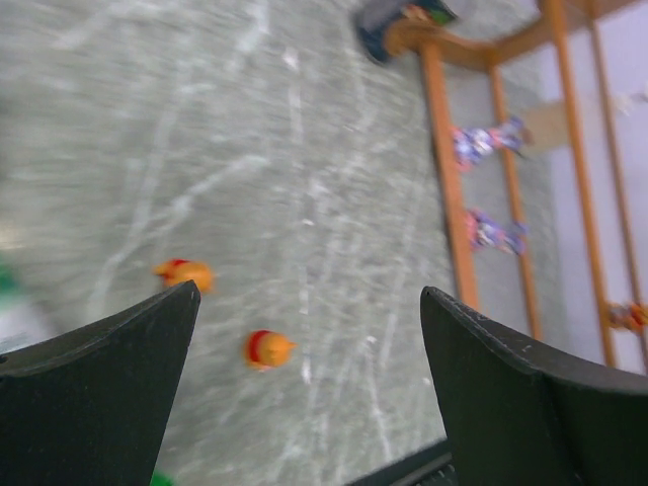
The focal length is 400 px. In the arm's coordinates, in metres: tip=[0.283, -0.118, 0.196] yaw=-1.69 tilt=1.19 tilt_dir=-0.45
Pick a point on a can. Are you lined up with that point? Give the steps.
Can: at (375, 19)
Where the gripper would land if lowered straight down: (158, 304)
Offset right in the picture ≈ 0.183 m
Offset up in the picture ≈ 0.308 m
Picture right, in the arm's axes = (cos(yaw), sin(yaw)) = (cos(-1.69), sin(-1.69)) = (-0.119, -0.993)
Picture up, in the arm's axes = (-sin(yaw), cos(yaw)) = (0.993, -0.119)
Move = offset right · picture right + offset up · picture up = 0.183 · (-0.119, -0.993) + 0.308 · (0.993, -0.119) = (0.284, -0.218) m
Target = tip + move = (0.283, -0.118) + (0.284, -0.218) = (0.567, -0.336) m
Length of the move = √(0.284² + (-0.218)²) = 0.358 m
Lined up (within 0.02 m)? 0.358 ≥ 0.02, so no
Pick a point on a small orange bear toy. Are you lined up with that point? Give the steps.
Small orange bear toy: at (266, 349)
Where the gripper would land if lowered straight down: (158, 304)
Offset right in the picture ≈ 0.070 m
Offset up in the picture ≈ -0.033 m
Picture right, in the arm's axes = (cos(yaw), sin(yaw)) = (cos(-1.69), sin(-1.69)) = (-0.119, -0.993)
Picture up, in the arm's axes = (-sin(yaw), cos(yaw)) = (0.993, -0.119)
Move = offset right · picture right + offset up · picture up = 0.070 · (-0.119, -0.993) + (-0.033) · (0.993, -0.119) = (-0.041, -0.066) m
Target = tip + move = (0.283, -0.118) + (-0.041, -0.066) = (0.242, -0.184) m
Length of the move = √((-0.041)² + (-0.066)²) = 0.078 m
Lined up (within 0.02 m)? 0.078 ≥ 0.02, so no
